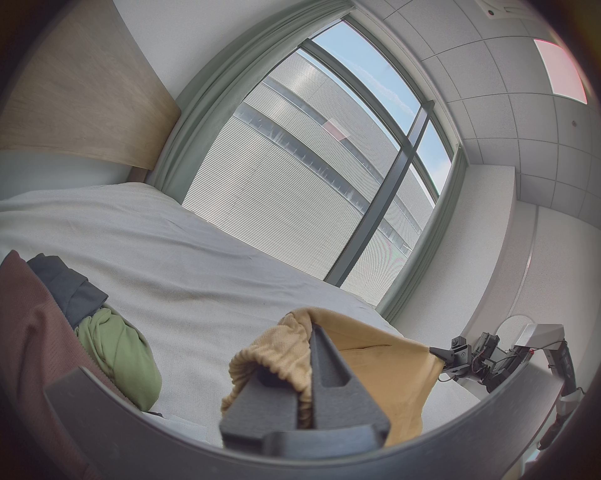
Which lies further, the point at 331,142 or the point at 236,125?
the point at 331,142

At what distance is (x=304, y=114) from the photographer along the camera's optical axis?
1021 mm

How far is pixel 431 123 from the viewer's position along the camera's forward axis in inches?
56.92

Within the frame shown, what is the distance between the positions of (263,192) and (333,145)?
67.3 cm

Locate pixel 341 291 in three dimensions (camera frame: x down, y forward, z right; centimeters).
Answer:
(42.8, 130.7, 34.8)

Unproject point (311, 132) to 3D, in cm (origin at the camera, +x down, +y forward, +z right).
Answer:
(-80.4, 108.1, 8.7)

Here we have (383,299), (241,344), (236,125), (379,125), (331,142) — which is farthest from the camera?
(383,299)

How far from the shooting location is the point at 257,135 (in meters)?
0.957

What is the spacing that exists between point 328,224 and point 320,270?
421mm

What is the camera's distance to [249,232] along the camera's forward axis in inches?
43.64

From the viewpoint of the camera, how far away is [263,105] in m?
0.910

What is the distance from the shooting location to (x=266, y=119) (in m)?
0.946

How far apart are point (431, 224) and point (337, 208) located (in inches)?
47.28

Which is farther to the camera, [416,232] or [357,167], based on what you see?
[416,232]

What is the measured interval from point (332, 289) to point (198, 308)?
101.7 centimetres

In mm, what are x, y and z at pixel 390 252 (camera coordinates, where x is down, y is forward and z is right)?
(127, 1570, 951)

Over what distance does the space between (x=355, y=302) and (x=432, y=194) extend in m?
1.856

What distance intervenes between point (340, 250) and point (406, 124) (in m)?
1.602

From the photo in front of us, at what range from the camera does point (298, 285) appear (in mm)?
829

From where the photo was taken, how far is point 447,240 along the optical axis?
1617 millimetres

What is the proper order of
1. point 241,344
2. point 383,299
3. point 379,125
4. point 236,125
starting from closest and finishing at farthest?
1. point 241,344
2. point 236,125
3. point 379,125
4. point 383,299

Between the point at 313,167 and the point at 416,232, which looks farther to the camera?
the point at 416,232

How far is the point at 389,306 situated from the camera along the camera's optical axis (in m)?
1.598
